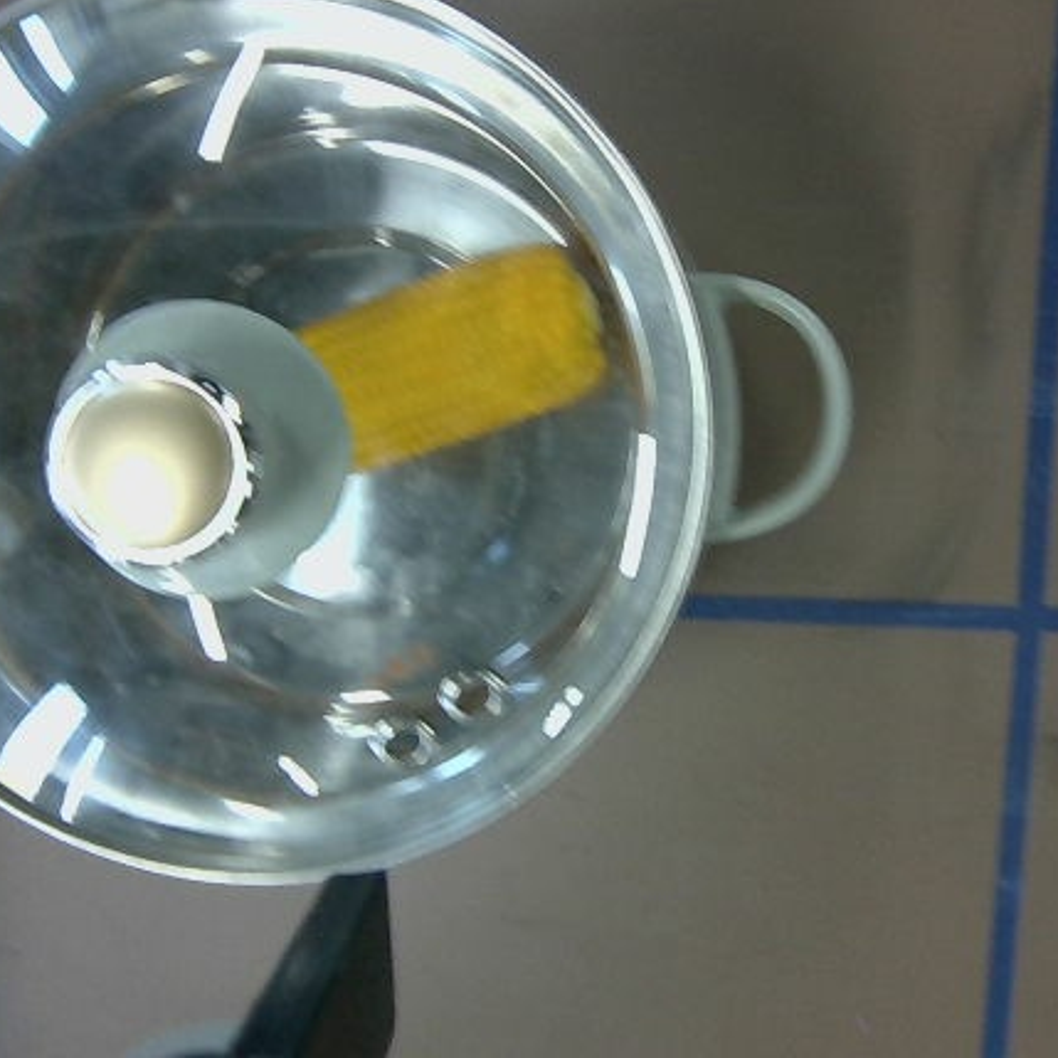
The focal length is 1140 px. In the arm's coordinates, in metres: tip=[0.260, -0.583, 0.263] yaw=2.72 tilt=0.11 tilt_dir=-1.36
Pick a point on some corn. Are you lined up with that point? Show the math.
Corn: at (477, 348)
Going straight down, the gripper lands at: (728, 626)
Offset right in the image ≈ -0.069 m
Offset up in the image ≈ 0.092 m
Image right, in the arm's axes = (cos(yaw), sin(yaw)) = (cos(2.72), sin(2.72)) = (-0.912, 0.409)
Image up, in the arm's axes = (-sin(yaw), cos(yaw)) = (-0.409, -0.912)
Move = offset right × image right + offset up × image up = -0.069 × (-0.912, 0.409) + 0.092 × (-0.409, -0.912) = (0.025, -0.112) m
New position = tip + move = (0.260, -0.583) + (0.025, -0.112) = (0.285, -0.695) m
Length of the move = √(0.025² + (-0.112)²) = 0.115 m
Lined up (within 0.02 m)? 0.115 ≥ 0.02, so no
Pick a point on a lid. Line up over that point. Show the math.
Lid: at (181, 220)
Going straight down, the gripper lands at: (728, 626)
Offset right in the image ≈ -0.155 m
Offset up in the image ≈ 0.131 m
Image right, in the arm's axes = (cos(yaw), sin(yaw)) = (cos(2.72), sin(2.72)) = (-0.912, 0.409)
Image up, in the arm's axes = (-sin(yaw), cos(yaw)) = (-0.409, -0.912)
Move = offset right × image right + offset up × image up = -0.155 × (-0.912, 0.409) + 0.131 × (-0.409, -0.912) = (0.088, -0.183) m
New position = tip + move = (0.260, -0.583) + (0.088, -0.183) = (0.348, -0.766) m
Length of the move = √(0.088² + (-0.183)²) = 0.203 m
Lined up before the move (within 0.02 m)? 0.203 ≥ 0.02, so no
